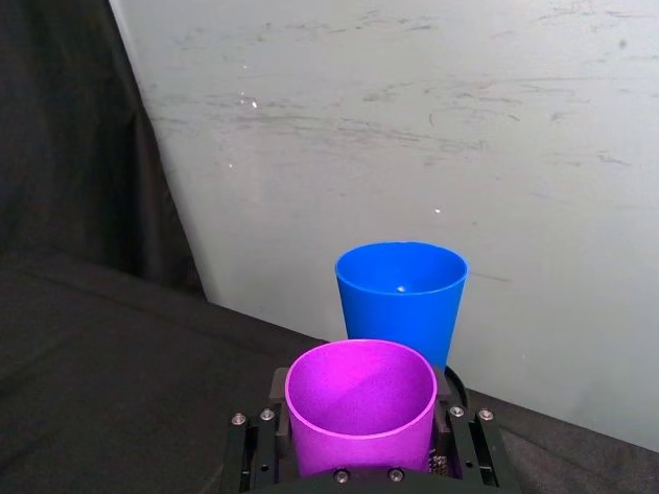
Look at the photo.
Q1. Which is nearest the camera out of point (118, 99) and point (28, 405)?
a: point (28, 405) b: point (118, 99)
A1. a

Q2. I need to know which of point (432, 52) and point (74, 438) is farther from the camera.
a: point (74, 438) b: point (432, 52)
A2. b

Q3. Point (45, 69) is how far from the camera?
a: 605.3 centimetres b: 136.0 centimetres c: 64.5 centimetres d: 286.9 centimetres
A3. c

